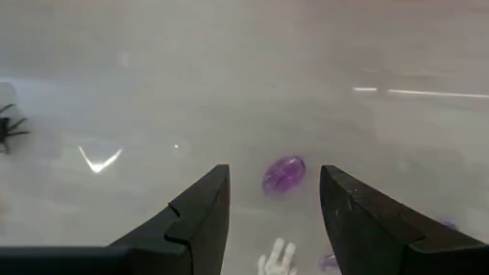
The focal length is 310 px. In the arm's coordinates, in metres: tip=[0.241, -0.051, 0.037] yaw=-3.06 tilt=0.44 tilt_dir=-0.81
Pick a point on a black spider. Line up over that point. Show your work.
Black spider: pixel (1, 129)
Going straight down, the gripper lands at: (300, 166)
Offset right in the image ≈ -0.194 m
Offset up in the image ≈ 0.018 m
Image right, in the arm's axes = (cos(yaw), sin(yaw)) = (cos(-3.06), sin(-3.06)) = (-0.997, -0.082)
Image up, in the arm's axes = (-sin(yaw), cos(yaw)) = (0.082, -0.997)
Move = offset right × image right + offset up × image up = -0.194 × (-0.997, -0.082) + 0.018 × (0.082, -0.997) = (0.195, -0.002) m
Target = tip + move = (0.241, -0.051) + (0.195, -0.002) = (0.436, -0.053) m
Distance to move = √(0.195² + (-0.002)²) = 0.195 m
Lined up already (within 0.02 m)? 0.195 ≥ 0.02, so no
